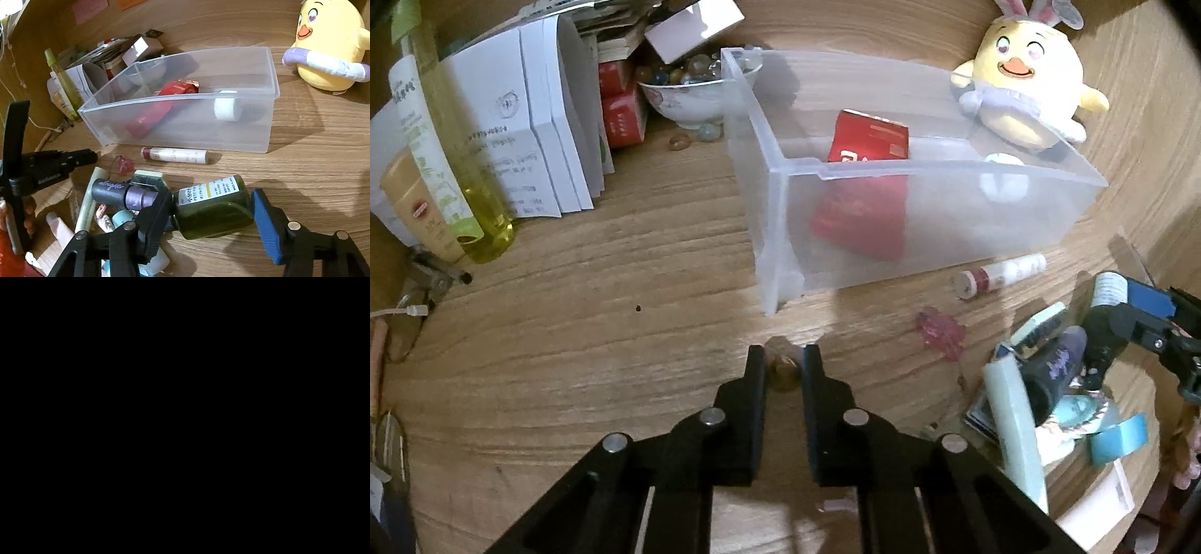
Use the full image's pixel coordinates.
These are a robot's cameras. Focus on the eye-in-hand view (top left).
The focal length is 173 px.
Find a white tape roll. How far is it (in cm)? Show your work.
Location: (226, 108)
Edges: (214, 109), (242, 109)
Apparent size = 242 - 214 = 28 px
Physical size: about 2.5 cm
Depth = focal length * physical size / apparent size = 173 * 2.5 / 28 = 15.4 cm
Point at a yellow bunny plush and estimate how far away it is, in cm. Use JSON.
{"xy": [331, 47], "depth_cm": 16.1}
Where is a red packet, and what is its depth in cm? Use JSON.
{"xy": [157, 109], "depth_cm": 16.5}
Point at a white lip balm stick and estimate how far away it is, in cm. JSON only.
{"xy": [175, 155], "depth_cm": 18.6}
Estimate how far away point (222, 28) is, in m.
0.31
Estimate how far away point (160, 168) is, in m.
0.20
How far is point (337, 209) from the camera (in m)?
0.12
